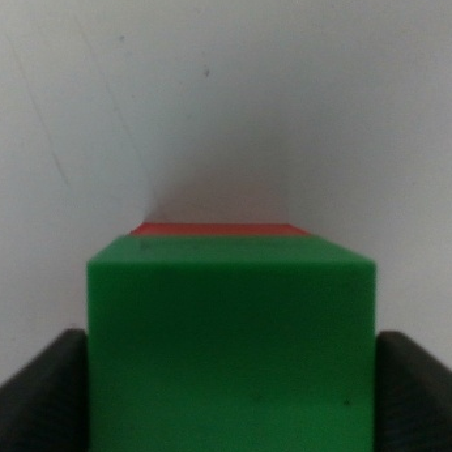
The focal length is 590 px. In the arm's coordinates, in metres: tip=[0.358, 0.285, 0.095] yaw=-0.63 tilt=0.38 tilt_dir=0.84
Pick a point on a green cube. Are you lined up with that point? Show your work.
Green cube: pixel (233, 341)
Spot straight below the gripper: (223, 385)
Error right in the picture ≈ 0.001 m
Error up in the picture ≈ 0.011 m
Picture right, in the arm's axes = (cos(yaw), sin(yaw)) = (cos(-0.63), sin(-0.63)) = (0.808, -0.589)
Picture up, in the arm's axes = (-sin(yaw), cos(yaw)) = (0.589, 0.808)
Move = error right * picture right + error up * picture up = 0.001 * (0.808, -0.589) + 0.011 * (0.589, 0.808) = (0.007, 0.008) m
Target = tip + move = (0.358, 0.285) + (0.007, 0.008) = (0.365, 0.293) m
Length of the move = sqrt(0.007^2 + 0.008^2) = 0.011 m
Lined up (within 0.02 m)? 0.011 < 0.02, so yes
